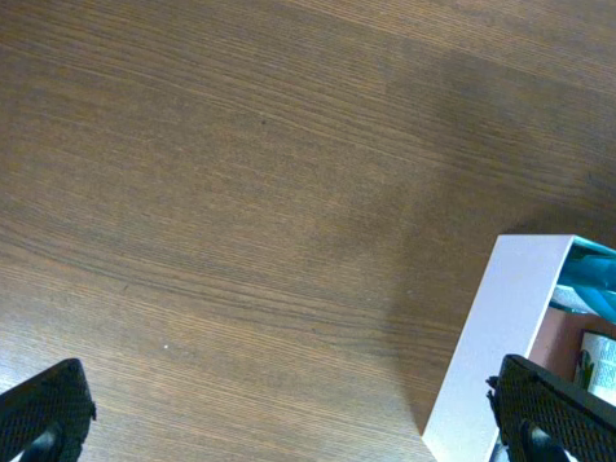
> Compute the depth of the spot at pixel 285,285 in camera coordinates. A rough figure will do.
357 millimetres
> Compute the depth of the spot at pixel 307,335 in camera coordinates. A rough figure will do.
358 millimetres
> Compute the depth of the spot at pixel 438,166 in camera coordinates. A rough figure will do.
369 millimetres
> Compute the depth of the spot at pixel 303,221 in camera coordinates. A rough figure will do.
360 millimetres
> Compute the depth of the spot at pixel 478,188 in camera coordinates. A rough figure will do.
371 millimetres
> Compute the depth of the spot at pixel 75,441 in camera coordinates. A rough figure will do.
88 millimetres
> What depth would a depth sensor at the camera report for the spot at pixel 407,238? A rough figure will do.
365 millimetres
